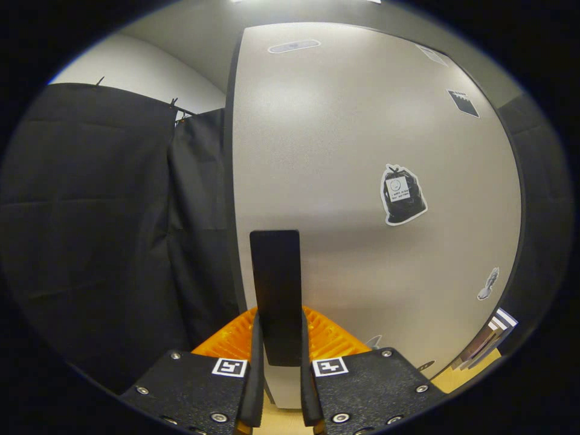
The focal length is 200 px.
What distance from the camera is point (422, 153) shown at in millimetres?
142

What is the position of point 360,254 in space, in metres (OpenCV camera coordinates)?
(0.060, 0.035, 0.158)

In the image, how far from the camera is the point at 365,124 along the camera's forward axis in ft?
0.478

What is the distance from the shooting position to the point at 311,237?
0.161 meters

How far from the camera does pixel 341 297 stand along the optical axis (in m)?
0.164

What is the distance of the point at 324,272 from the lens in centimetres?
16.3

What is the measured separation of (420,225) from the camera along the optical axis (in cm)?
14.9

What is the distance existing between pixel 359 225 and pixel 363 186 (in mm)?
37

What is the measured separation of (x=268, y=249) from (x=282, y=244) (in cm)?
1.0

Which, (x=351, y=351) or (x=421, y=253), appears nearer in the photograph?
(x=351, y=351)

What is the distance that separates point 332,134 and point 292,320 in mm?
175

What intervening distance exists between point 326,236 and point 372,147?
0.312 feet

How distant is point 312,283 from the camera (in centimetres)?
16.4

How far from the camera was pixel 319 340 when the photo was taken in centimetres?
9.8

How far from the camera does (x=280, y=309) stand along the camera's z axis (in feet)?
0.439

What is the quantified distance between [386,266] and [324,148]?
12.9 centimetres

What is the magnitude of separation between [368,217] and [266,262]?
91 mm

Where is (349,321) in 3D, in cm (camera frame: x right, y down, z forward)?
(6.1, 11.8, 16.6)

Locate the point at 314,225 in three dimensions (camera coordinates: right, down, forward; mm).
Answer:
(20, 7, 160)

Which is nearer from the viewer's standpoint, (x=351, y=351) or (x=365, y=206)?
(x=351, y=351)
